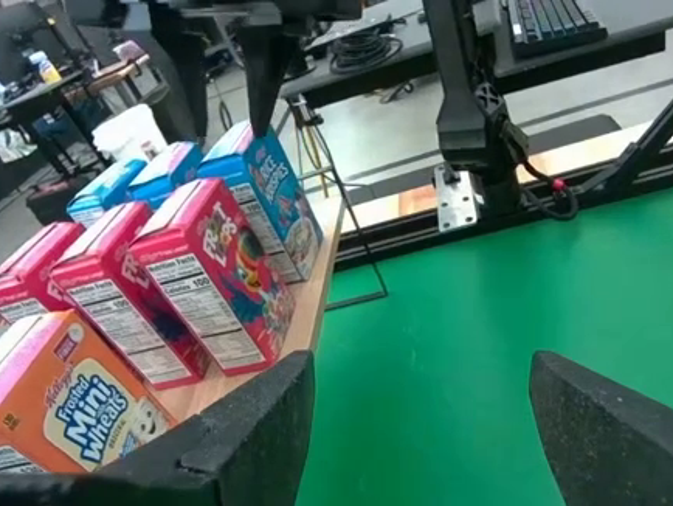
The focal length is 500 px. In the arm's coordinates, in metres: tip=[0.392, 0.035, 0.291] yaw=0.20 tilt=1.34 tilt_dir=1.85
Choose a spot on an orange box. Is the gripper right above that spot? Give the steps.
Orange box: pixel (48, 410)
Going straight down, the gripper lands: below the image
Offset right in the image ≈ -0.191 m
Offset up in the image ≈ 0.081 m
Image right, in the arm's axes = (cos(yaw), sin(yaw)) = (cos(0.20), sin(0.20)) = (0.980, 0.199)
Image up, in the arm's axes = (-sin(yaw), cos(yaw)) = (-0.199, 0.980)
Move = offset right × image right + offset up × image up = -0.191 × (0.980, 0.199) + 0.081 × (-0.199, 0.980) = (-0.203, 0.041) m
Target = tip + move = (0.392, 0.035) + (-0.203, 0.041) = (0.189, 0.076) m
Distance to move = √((-0.203)² + 0.041²) = 0.207 m
Lined up (within 0.02 m)? 0.207 ≥ 0.02, so no
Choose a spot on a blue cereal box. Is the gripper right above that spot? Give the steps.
Blue cereal box: pixel (244, 160)
Going straight down, the gripper lands: below the image
Offset right in the image ≈ -0.121 m
Offset up in the image ≈ 0.277 m
Image right, in the arm's axes = (cos(yaw), sin(yaw)) = (cos(0.20), sin(0.20)) = (0.980, 0.199)
Image up, in the arm's axes = (-sin(yaw), cos(yaw)) = (-0.199, 0.980)
Move = offset right × image right + offset up × image up = -0.121 × (0.980, 0.199) + 0.277 × (-0.199, 0.980) = (-0.174, 0.247) m
Target = tip + move = (0.392, 0.035) + (-0.174, 0.247) = (0.218, 0.282) m
Distance to move = √((-0.174)² + 0.247²) = 0.302 m
Lined up (within 0.02 m)? 0.302 ≥ 0.02, so no
